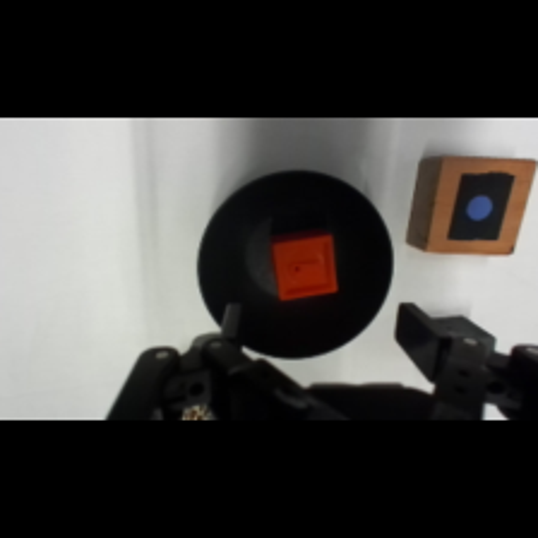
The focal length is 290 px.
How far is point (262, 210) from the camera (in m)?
0.29
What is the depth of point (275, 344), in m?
0.29
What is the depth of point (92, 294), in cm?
32.6
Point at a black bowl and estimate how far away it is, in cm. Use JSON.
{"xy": [229, 229], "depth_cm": 28.0}
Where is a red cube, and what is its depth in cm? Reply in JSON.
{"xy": [306, 267], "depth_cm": 27.3}
